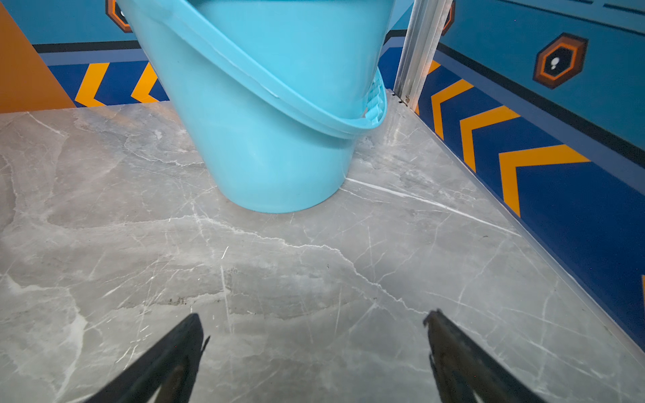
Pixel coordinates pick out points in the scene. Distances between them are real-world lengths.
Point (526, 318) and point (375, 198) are 15cm apart.
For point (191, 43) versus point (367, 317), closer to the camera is point (191, 43).
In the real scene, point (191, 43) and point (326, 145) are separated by 10cm, point to point.
